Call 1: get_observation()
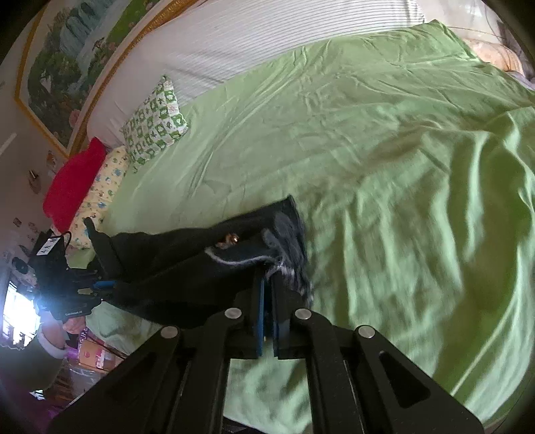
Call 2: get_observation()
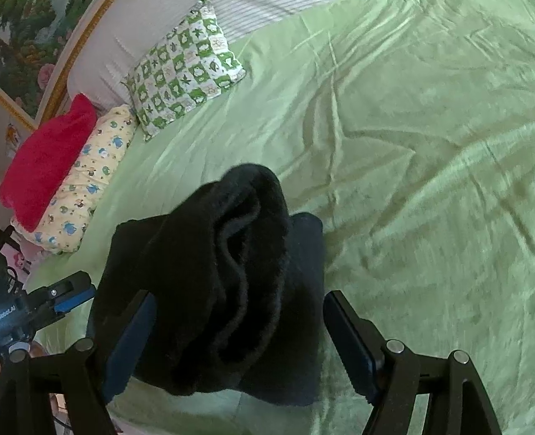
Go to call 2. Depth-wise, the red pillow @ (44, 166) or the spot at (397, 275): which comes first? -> the spot at (397, 275)
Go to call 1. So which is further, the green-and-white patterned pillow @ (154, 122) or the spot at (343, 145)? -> the green-and-white patterned pillow @ (154, 122)
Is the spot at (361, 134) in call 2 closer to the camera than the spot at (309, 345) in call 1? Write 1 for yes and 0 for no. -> 0
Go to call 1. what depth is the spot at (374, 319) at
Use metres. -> 0.095m
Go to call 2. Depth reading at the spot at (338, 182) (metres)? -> 0.202m
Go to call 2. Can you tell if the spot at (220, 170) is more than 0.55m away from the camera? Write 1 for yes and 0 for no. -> 0
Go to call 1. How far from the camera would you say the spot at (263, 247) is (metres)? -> 0.123m
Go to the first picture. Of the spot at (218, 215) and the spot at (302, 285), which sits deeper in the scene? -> the spot at (218, 215)
